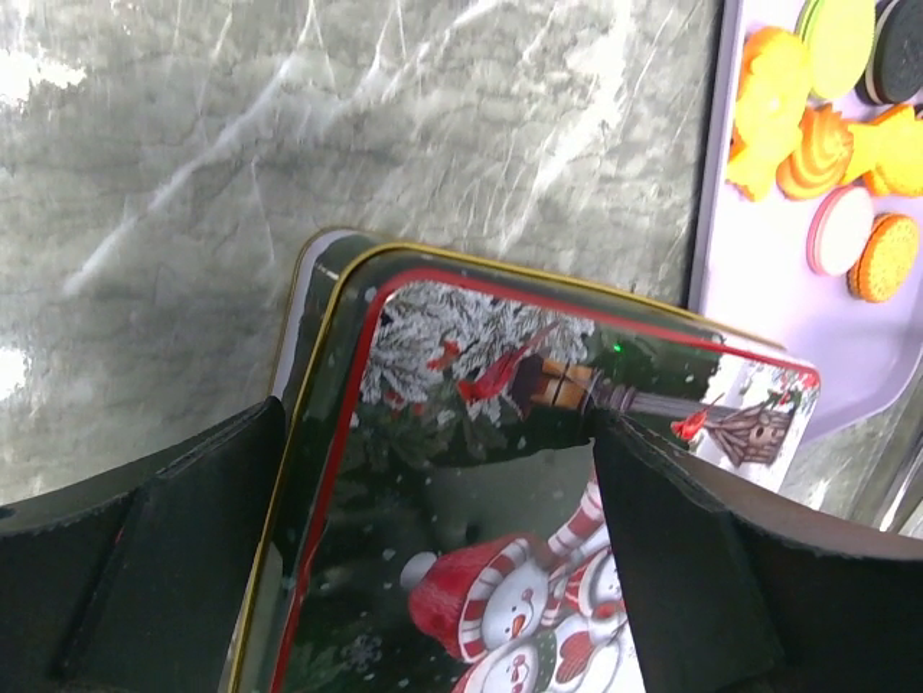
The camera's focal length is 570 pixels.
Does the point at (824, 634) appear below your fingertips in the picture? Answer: Yes.
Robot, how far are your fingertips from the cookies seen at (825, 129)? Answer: That's about 219 mm.
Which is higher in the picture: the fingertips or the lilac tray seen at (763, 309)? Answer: The lilac tray seen at (763, 309) is higher in the picture.
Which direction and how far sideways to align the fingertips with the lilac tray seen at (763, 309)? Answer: My estimate is 156 mm right.
